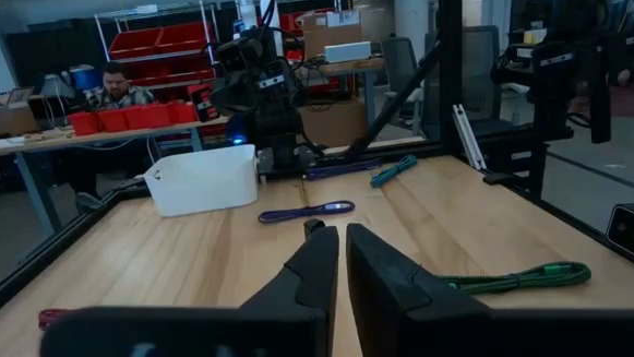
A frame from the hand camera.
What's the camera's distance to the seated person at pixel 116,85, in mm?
The distance from the camera to the seated person at pixel 116,85 is 2916 mm.
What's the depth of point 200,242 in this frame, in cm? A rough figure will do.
The camera sees point 200,242 at a depth of 53 cm.
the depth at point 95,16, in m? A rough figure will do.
The depth of point 95,16 is 4.14 m.
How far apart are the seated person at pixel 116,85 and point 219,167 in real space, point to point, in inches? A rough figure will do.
The direct distance between the seated person at pixel 116,85 and point 219,167 works out to 108 in.
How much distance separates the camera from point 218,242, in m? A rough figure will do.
Point 218,242 lies at roughly 0.52 m from the camera.
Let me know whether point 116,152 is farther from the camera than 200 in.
No
